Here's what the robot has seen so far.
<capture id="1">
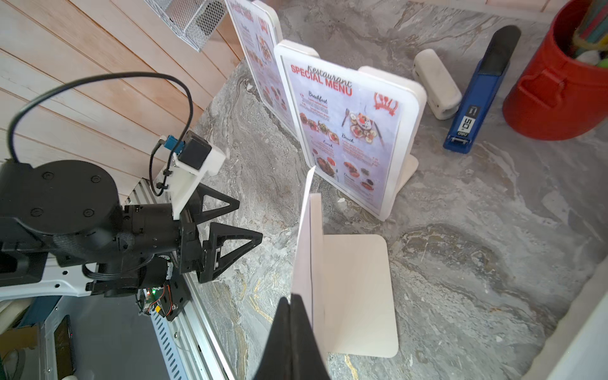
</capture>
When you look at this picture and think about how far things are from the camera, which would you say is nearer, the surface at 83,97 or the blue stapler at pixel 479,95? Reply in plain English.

The blue stapler at pixel 479,95 is closest.

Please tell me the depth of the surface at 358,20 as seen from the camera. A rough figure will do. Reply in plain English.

18 inches or so.

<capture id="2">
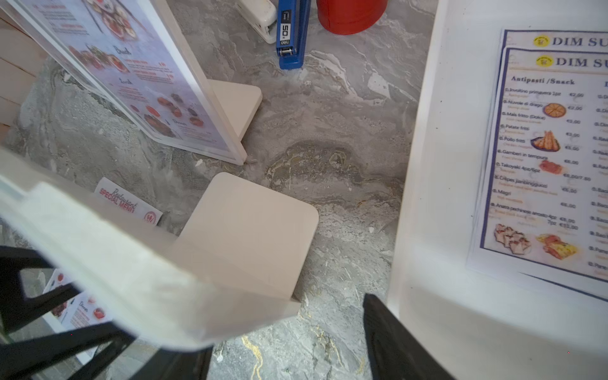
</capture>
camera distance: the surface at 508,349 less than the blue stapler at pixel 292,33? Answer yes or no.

Yes.

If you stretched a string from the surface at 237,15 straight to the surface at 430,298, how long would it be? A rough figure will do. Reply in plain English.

The distance is about 18 inches.

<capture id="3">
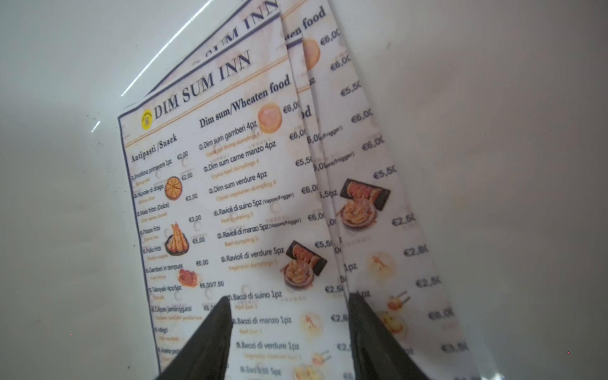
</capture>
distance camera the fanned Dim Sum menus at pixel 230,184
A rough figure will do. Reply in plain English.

The fanned Dim Sum menus at pixel 230,184 sits about 5 inches away.

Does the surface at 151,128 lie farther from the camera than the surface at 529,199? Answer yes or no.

Yes.

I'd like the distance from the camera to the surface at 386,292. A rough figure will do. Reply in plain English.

The camera is 4 inches from the surface at 386,292.

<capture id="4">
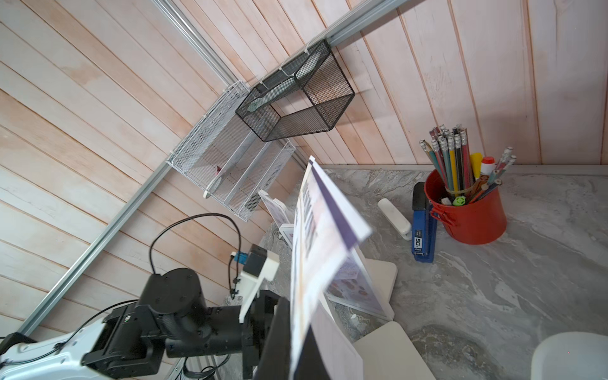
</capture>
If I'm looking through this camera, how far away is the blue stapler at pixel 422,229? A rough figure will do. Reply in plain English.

It's about 17 inches away.

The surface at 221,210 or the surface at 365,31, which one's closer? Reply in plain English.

The surface at 365,31 is closest.

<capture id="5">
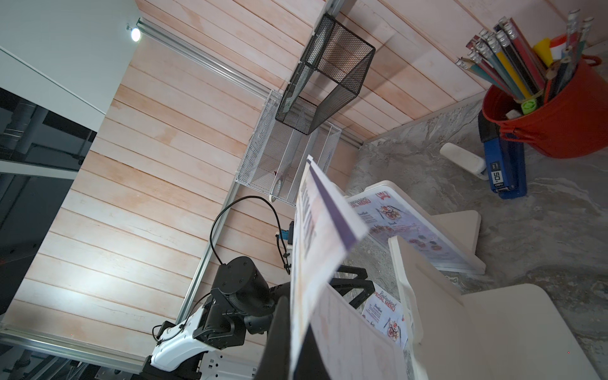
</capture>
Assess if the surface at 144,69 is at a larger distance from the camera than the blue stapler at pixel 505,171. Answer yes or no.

Yes.

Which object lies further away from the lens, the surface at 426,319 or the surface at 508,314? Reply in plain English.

The surface at 508,314 sits farther back.

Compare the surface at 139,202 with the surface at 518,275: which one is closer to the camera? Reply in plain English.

Closer: the surface at 518,275

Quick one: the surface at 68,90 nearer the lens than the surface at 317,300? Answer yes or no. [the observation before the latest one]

No.

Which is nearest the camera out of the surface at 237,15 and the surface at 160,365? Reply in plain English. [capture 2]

The surface at 160,365 is closest.

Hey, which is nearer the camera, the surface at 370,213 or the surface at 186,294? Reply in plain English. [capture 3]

That would be the surface at 370,213.

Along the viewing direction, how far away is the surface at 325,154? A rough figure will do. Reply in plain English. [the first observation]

It's about 13 inches away.

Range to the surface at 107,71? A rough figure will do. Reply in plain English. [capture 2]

The camera is 8 inches from the surface at 107,71.

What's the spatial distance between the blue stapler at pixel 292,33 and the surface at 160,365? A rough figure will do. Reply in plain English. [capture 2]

Best guess: 12 inches.

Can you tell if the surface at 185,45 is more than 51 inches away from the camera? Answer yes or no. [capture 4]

No.

